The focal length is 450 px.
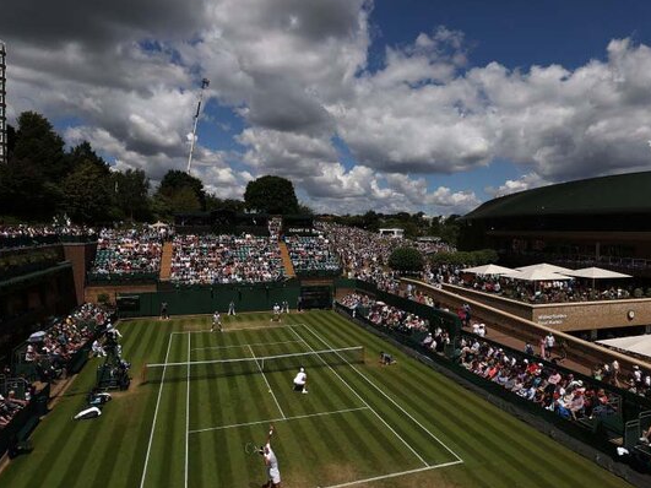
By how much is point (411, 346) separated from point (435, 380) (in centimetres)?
460

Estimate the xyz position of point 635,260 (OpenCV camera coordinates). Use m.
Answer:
(25.64, 1.37, 36.19)

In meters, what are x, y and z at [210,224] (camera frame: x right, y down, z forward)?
(-13.37, -2.22, 52.80)

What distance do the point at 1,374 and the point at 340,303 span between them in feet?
83.5

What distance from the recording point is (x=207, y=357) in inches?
1062

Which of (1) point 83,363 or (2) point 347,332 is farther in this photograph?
(2) point 347,332

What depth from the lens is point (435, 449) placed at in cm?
1568

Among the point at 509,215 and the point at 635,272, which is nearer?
the point at 635,272

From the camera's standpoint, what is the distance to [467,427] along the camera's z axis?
57.1 feet

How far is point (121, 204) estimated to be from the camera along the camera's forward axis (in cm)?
7900

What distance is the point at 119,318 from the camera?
37590 mm

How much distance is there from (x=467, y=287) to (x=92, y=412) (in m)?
27.0

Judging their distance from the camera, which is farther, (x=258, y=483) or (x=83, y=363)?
(x=83, y=363)

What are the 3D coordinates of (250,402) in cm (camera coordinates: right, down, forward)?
(-328, 701, 1998)

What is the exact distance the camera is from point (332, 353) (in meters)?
27.3

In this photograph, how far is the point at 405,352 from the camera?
27490mm

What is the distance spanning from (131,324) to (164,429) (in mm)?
20844

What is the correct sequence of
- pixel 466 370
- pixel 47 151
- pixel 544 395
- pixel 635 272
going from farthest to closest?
pixel 47 151
pixel 635 272
pixel 466 370
pixel 544 395

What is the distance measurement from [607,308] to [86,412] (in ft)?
98.5

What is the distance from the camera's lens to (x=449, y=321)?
25509 millimetres

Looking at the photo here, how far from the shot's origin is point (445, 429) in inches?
678

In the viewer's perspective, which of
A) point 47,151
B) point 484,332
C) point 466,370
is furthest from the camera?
point 47,151

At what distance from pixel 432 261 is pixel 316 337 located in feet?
86.6
